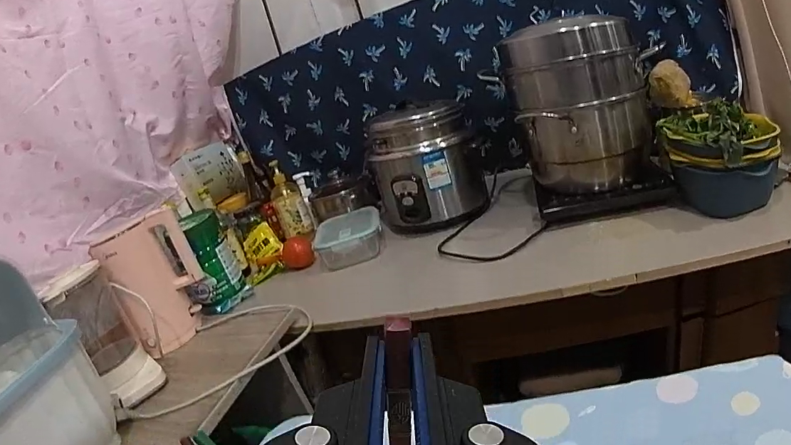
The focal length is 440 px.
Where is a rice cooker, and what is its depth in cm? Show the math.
Location: (423, 156)
Edge pixels: (410, 106), (439, 228)
Size in pixels = sqrt((439 - 410)^2 + (228 - 106)^2) = 125 px
True size ≈ 26.8 cm
Depth = focal length * true size / size in pixels = 440 * 26.8 / 125 = 94.3 cm
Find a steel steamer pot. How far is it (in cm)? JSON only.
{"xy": [573, 73], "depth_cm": 68.5}
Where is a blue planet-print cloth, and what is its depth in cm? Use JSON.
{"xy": [739, 440], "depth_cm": 29.3}
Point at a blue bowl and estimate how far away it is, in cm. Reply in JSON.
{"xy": [715, 192], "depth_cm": 59.9}
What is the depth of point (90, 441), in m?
0.415
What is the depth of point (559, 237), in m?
0.758
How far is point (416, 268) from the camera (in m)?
0.826
